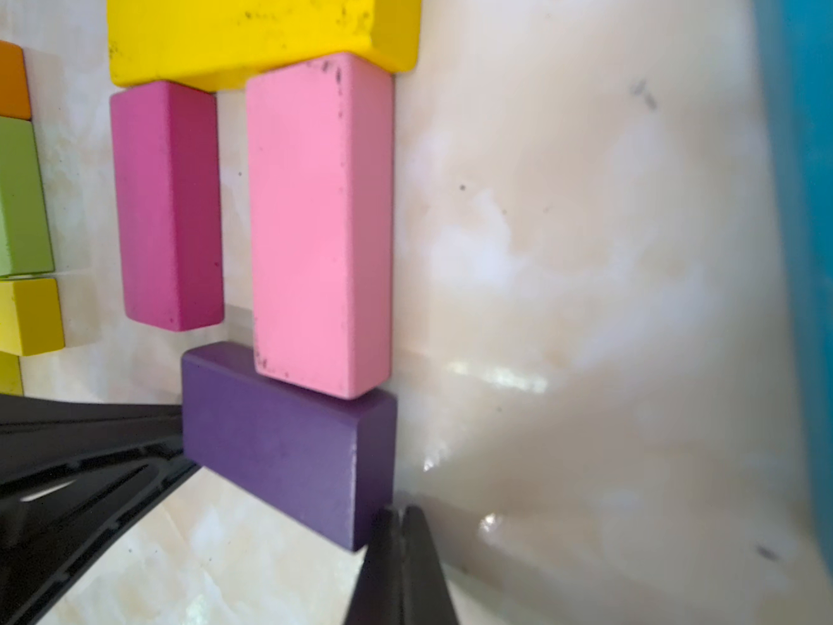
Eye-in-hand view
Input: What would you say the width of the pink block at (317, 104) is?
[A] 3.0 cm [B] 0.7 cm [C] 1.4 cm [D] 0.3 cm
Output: A
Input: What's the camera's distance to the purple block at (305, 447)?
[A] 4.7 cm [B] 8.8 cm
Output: B
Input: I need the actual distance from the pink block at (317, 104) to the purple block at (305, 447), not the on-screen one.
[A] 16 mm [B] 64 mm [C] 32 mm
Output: B
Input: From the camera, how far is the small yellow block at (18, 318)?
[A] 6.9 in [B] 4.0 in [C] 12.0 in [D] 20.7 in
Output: A
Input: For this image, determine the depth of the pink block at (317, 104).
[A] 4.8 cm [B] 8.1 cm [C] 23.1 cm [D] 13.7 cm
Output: B
